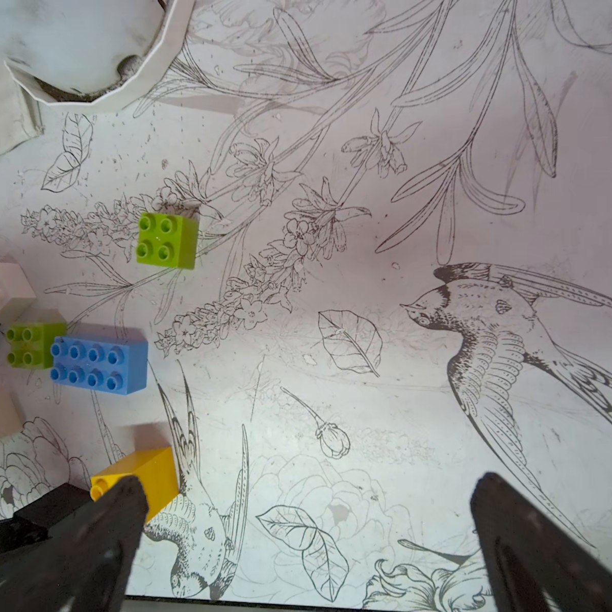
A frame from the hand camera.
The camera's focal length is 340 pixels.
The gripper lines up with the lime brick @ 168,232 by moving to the left.
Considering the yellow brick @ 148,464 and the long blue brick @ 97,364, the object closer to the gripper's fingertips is the yellow brick.
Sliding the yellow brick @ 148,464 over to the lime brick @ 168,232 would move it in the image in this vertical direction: up.
